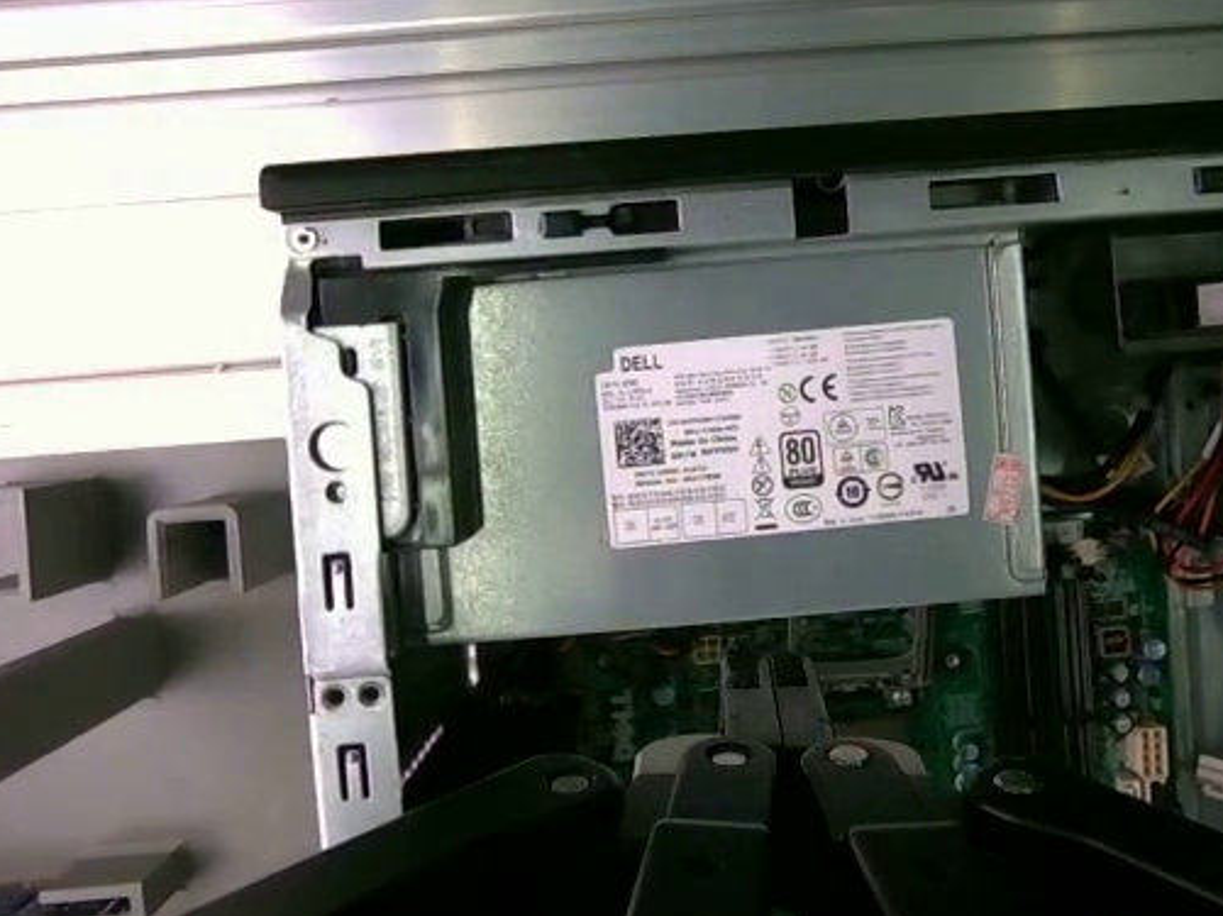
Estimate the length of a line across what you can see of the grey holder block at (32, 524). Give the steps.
Actual span ≈ 3.8 cm
Endpoints: (29, 484), (38, 598)
Span in the image = √((38 − 29)² + (598 − 484)²) = 114 px
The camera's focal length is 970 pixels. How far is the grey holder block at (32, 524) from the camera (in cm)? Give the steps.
Depth = focal length × actual span ÷ span in the image = 970 × 3.8 ÷ 114 = 32.3 cm
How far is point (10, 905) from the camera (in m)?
0.339
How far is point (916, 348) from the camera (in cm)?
20.8
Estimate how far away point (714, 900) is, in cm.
8.3
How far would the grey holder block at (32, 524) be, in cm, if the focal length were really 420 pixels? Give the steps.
Depth = focal length × actual span ÷ span in the image = 420 × 3.8 ÷ 114 = 14.0 cm
